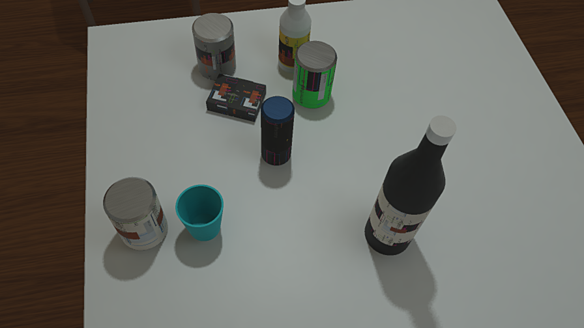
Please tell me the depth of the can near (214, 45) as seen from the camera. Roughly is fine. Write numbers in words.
eighty-nine centimetres
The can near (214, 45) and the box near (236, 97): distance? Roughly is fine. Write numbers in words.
ten centimetres
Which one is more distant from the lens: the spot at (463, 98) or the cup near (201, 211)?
the spot at (463, 98)
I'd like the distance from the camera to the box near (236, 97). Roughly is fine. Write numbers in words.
ninety-two centimetres
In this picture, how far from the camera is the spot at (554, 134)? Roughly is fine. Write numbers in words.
ninety-four centimetres
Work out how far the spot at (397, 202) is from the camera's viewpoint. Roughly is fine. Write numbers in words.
sixty-six centimetres
